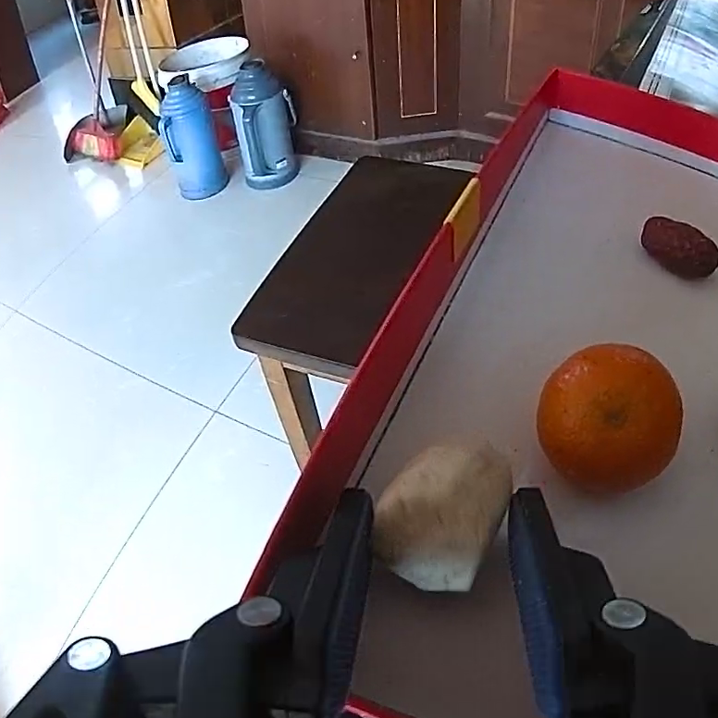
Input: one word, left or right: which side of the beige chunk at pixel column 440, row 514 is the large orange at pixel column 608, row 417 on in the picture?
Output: Right.
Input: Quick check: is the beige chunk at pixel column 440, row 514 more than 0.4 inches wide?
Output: Yes.
